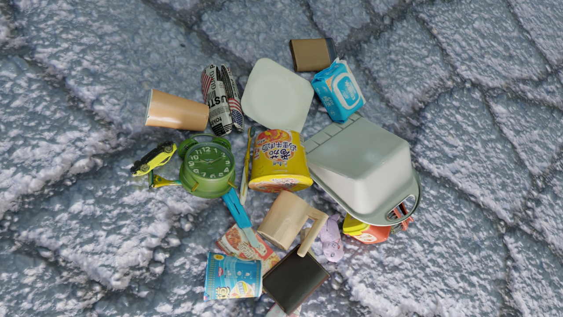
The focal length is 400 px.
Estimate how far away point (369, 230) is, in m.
0.893
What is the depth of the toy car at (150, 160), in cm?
82.9
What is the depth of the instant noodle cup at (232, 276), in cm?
79.8
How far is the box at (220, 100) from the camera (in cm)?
90.3
